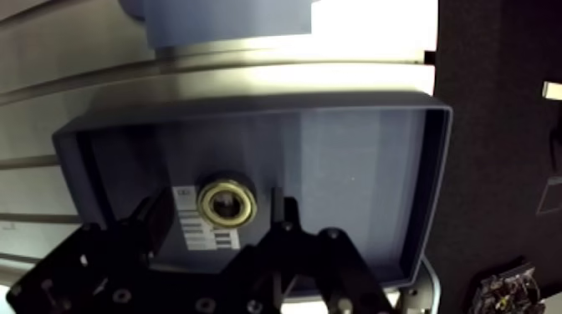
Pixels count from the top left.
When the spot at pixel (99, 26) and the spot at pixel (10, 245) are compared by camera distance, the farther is the spot at pixel (10, 245).
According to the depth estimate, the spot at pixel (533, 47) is 100 cm from the camera.
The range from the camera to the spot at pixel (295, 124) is 17 cm.
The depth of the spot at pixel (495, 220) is 142 cm.
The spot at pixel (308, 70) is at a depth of 16 cm.
